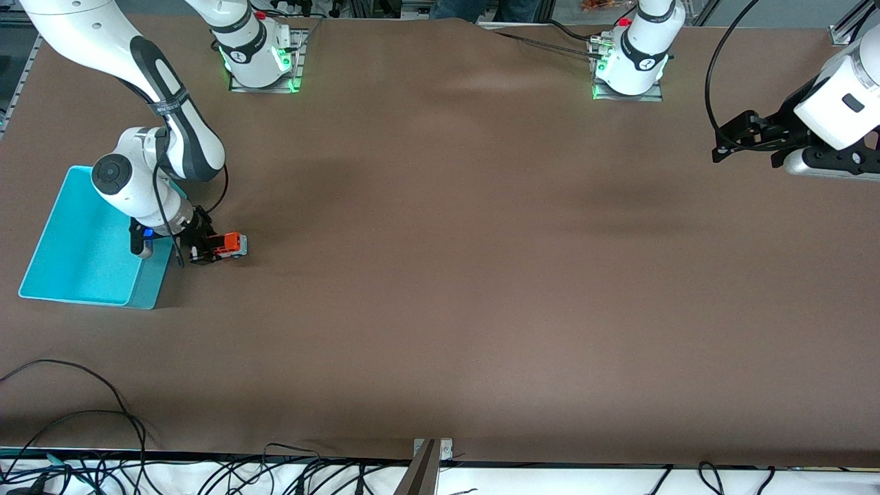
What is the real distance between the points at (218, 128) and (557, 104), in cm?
92.6
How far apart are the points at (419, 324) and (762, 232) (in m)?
0.89
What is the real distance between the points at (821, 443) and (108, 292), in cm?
164.6
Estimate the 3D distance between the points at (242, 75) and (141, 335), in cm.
71.3
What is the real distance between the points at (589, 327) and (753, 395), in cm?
38.1
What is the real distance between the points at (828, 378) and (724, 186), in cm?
49.6
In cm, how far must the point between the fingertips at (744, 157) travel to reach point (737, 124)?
10.4
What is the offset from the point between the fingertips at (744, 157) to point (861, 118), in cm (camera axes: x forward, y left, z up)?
-21.3, 2.7, -0.3
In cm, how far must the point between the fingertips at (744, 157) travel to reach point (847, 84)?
21.6
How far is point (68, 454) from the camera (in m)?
0.99
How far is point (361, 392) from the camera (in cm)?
99.4
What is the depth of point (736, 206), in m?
1.14
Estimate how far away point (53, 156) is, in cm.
119.4
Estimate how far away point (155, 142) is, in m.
0.80
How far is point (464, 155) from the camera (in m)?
1.19
